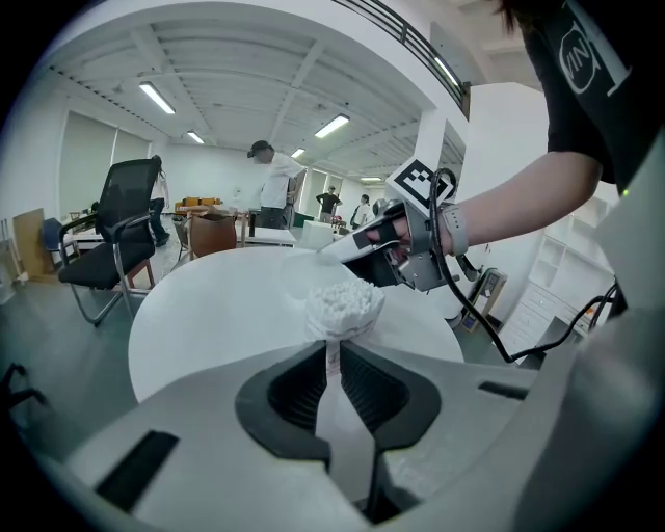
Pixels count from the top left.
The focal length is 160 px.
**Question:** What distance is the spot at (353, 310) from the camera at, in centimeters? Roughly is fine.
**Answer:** Approximately 12 centimeters

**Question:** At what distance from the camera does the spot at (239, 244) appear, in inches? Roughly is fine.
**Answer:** Approximately 39 inches

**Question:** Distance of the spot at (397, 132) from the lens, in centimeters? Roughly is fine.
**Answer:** Approximately 230 centimeters

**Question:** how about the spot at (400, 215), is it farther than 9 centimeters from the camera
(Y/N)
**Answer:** Y

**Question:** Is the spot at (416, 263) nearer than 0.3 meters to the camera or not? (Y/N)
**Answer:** Y

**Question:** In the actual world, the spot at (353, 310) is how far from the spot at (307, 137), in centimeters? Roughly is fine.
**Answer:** Approximately 489 centimeters

